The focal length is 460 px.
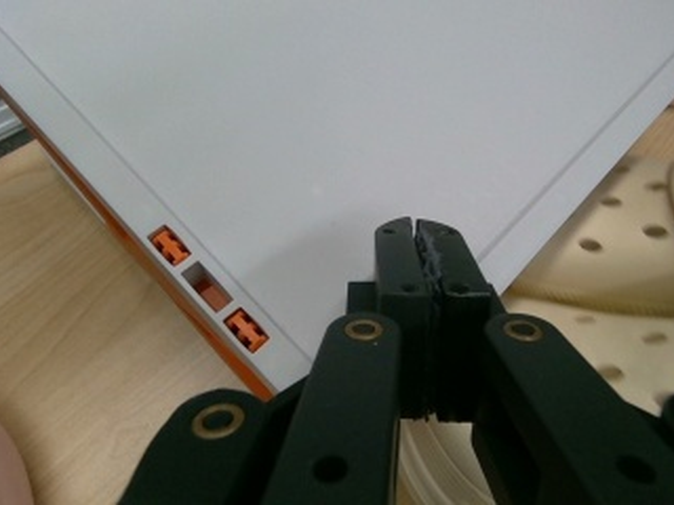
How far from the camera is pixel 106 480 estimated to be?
23.7cm

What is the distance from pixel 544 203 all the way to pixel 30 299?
27.5 centimetres

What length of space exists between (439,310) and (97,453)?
0.23m

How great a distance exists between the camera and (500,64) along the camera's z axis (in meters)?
0.14

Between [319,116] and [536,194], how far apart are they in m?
0.06

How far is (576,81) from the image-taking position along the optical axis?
5.57 inches

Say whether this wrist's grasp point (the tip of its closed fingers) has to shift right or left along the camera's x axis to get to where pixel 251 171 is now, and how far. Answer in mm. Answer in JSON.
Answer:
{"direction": "left", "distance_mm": 39}

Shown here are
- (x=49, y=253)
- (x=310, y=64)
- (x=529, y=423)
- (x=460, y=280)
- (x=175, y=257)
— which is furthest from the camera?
(x=49, y=253)

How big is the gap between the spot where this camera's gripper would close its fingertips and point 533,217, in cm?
3.8

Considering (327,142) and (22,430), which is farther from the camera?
(22,430)

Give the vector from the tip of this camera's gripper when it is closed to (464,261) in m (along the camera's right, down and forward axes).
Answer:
(0.006, 0.000, -0.025)

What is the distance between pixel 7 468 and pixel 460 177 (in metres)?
0.24

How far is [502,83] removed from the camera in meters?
0.14

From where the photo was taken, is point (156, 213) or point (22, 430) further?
point (22, 430)

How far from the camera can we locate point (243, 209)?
11.3 centimetres

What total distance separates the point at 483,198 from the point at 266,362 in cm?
7.3

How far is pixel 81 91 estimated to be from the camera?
0.12 meters

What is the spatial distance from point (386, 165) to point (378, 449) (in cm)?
8.6

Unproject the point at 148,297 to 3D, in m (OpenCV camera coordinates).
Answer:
(-0.109, 0.026, 0.275)

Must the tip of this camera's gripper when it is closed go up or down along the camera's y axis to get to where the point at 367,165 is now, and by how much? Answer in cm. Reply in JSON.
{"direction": "up", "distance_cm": 2.5}

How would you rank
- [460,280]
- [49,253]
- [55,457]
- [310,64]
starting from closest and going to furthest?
[460,280]
[310,64]
[55,457]
[49,253]

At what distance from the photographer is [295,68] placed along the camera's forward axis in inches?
5.19

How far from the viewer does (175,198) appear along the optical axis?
112 millimetres

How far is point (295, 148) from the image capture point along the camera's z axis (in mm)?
122

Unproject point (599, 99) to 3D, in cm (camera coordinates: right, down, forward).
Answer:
(8.4, -4.9, 14.0)

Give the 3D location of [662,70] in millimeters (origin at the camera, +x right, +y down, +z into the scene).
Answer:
(111, -62, 147)
